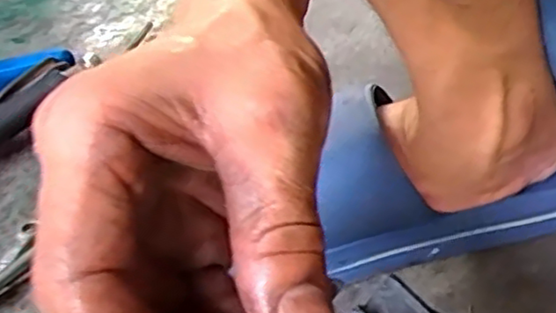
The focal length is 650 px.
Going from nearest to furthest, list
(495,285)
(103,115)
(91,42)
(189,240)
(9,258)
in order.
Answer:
1. (103,115)
2. (189,240)
3. (495,285)
4. (9,258)
5. (91,42)

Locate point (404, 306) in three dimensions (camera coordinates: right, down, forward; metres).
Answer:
(0.034, 0.040, 0.176)

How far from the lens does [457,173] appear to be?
36.6cm

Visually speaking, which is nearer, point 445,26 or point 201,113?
point 201,113

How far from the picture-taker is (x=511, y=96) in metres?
0.34

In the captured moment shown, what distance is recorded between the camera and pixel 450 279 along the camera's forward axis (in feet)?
1.29

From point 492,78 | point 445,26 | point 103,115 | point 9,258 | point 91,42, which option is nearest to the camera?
point 103,115

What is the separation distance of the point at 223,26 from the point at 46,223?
7.5 centimetres

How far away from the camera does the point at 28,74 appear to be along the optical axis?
22.01 inches

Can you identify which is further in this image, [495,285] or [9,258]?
[9,258]

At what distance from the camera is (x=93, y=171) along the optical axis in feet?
0.52

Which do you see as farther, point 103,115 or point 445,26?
point 445,26

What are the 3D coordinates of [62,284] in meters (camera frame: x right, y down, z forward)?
(-0.046, 0.028, 0.148)

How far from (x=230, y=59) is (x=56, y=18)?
55.1 centimetres

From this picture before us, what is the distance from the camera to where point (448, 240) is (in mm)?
400

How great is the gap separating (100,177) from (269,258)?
0.146 feet

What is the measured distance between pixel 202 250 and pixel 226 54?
0.207ft

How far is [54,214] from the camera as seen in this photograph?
15.6 cm

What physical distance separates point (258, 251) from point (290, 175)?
0.068ft

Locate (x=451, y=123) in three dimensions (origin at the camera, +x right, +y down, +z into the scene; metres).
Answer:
(0.094, -0.018, 0.344)

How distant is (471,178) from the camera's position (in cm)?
36.8

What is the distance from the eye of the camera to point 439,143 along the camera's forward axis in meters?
0.35
